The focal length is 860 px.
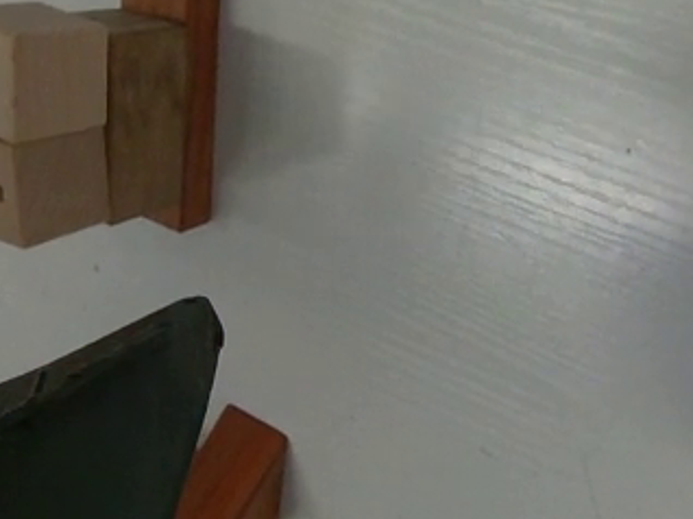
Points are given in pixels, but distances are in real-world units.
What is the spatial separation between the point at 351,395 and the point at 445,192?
0.087m

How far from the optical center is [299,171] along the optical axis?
28.4cm

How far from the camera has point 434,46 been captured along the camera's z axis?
23.9cm

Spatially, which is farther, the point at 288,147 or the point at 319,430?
the point at 319,430

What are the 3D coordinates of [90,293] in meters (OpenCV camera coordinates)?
(-0.103, 0.013, 0.372)

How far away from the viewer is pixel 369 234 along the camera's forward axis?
275 millimetres

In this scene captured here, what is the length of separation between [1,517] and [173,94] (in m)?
0.201

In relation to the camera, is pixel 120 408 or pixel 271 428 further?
pixel 271 428

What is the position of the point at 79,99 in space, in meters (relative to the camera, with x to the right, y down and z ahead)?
(-0.073, -0.045, 0.251)

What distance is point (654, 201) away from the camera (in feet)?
0.702

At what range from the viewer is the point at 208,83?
290 millimetres

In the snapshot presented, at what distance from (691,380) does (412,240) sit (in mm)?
93

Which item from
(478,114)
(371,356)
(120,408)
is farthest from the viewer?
(371,356)

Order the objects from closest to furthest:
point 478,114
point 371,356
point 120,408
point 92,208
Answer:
point 120,408
point 478,114
point 92,208
point 371,356

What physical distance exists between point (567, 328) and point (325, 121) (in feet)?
0.323

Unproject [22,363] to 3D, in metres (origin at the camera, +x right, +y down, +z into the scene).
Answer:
(-0.144, 0.046, 0.418)

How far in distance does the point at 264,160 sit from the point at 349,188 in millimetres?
35

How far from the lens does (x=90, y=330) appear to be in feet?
1.247

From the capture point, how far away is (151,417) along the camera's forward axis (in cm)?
13.0

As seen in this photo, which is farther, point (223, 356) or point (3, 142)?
point (223, 356)

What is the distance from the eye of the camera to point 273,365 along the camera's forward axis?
1.051 ft

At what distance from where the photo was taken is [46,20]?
0.245 metres

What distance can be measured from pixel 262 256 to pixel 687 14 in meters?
0.167
